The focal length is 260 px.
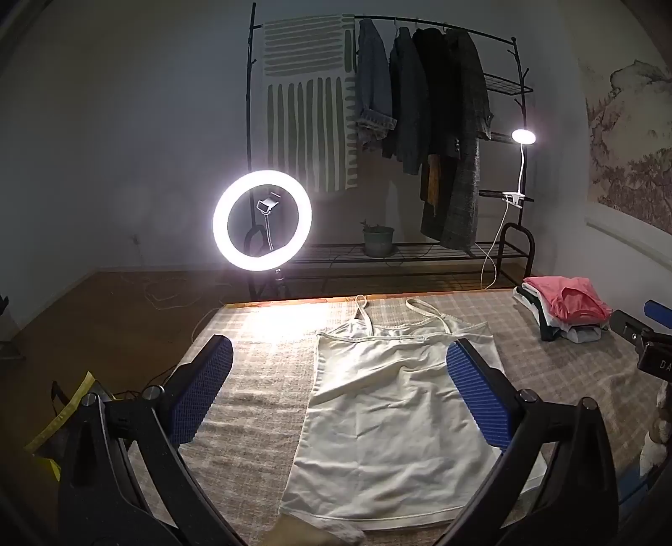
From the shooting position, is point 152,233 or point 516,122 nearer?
point 516,122

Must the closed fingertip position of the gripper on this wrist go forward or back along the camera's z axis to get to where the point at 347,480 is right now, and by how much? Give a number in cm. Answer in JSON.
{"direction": "forward", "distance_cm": 12.1}

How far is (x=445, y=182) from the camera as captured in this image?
3.464 feet

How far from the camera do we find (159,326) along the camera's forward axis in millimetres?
1218

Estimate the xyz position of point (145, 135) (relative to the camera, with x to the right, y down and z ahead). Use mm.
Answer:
(-1410, -986, 1334)

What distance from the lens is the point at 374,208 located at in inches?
59.36

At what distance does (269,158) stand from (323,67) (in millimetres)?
476

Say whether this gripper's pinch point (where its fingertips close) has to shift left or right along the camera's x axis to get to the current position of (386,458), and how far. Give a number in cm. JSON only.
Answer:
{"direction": "right", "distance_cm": 6.8}

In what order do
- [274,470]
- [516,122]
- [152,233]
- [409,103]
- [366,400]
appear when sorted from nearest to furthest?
[274,470], [366,400], [409,103], [516,122], [152,233]

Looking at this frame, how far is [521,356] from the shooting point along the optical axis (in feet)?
1.397

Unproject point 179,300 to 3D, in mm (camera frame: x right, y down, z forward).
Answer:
(-1025, 211, 1471)

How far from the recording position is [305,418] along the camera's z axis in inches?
14.28

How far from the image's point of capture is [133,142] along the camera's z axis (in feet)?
4.417

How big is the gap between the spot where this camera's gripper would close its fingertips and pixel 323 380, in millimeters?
365

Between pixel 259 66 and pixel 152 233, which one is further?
pixel 152 233

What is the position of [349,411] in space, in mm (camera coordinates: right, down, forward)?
(21, 230, 372)

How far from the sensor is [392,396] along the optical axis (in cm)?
38.5

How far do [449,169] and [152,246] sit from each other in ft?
6.856

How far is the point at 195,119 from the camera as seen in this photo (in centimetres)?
132.1

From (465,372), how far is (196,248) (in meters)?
1.916

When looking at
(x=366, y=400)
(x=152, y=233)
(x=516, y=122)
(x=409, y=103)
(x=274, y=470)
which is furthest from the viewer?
(x=152, y=233)

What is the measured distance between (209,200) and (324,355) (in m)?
1.458

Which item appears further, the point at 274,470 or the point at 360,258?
the point at 360,258

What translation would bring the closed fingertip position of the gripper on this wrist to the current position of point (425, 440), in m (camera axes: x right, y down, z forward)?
(0.126, 0.208, 0.161)

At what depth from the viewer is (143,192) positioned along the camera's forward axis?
59.34 inches

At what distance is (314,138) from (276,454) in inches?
42.41

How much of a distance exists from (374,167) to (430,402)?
1.333 m
